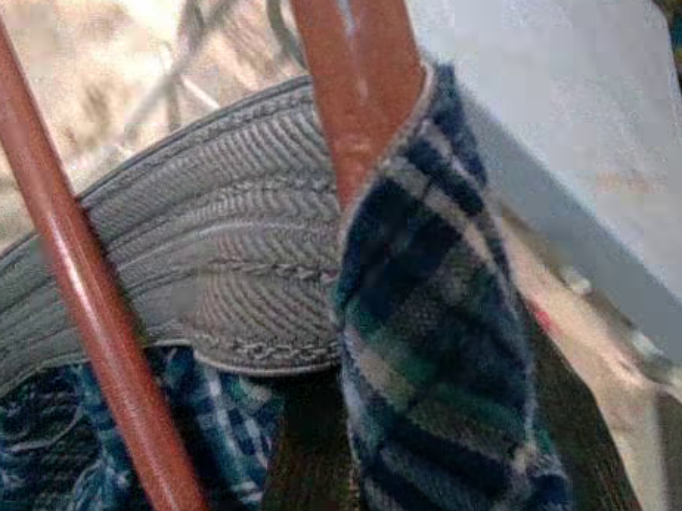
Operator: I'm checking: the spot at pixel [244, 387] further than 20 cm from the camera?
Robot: no
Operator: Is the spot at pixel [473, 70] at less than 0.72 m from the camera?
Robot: yes
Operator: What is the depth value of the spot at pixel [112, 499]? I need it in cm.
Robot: The spot at pixel [112, 499] sits about 11.1 cm away.
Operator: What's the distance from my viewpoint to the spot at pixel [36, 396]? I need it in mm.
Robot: Roughly 123 mm from the viewpoint.
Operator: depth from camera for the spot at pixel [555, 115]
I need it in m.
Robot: I'd estimate 0.439 m.
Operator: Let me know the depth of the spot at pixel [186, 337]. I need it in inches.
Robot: Roughly 3.6 in.
